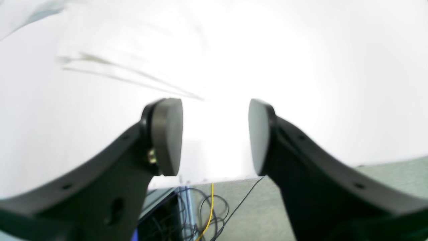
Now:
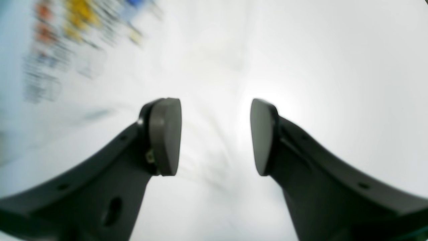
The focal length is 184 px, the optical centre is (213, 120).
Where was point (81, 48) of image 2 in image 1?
out of view
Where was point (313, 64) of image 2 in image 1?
out of view
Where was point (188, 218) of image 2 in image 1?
hidden
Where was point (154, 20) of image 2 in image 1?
out of view
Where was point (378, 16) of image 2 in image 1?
out of view
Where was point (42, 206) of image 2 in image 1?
on the gripper
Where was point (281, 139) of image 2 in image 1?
on the gripper
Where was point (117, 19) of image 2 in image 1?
out of view
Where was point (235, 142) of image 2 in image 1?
[210, 52]
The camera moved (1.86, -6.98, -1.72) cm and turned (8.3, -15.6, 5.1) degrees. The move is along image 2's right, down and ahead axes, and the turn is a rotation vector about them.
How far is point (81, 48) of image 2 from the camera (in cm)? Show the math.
In image 1: out of view, so can't triangulate
Depth by eye ~ 36.8 cm
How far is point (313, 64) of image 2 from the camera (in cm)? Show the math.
In image 1: out of view, so can't triangulate
Depth by eye ~ 19.5 cm
